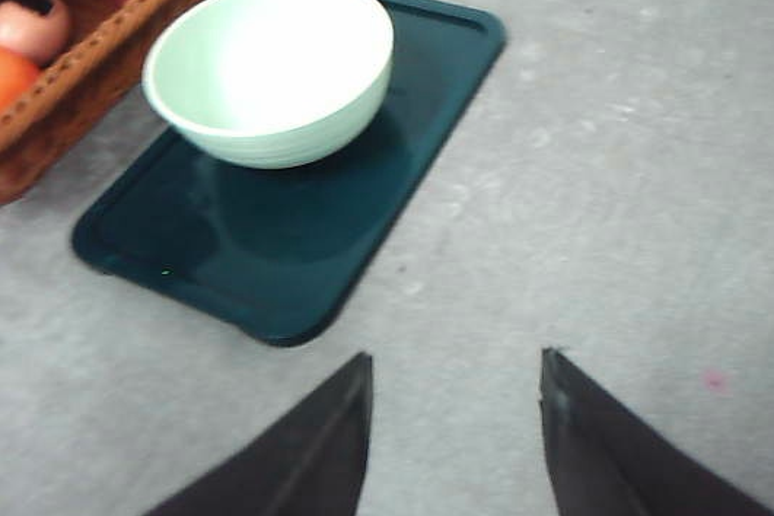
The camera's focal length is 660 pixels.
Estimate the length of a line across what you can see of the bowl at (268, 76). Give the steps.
True size: about 13.5 cm
Edge pixels: (143, 72), (389, 72)
Apparent size = 389 - 143 = 246 px
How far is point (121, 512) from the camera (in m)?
0.280
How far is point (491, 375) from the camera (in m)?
0.307
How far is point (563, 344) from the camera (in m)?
0.314
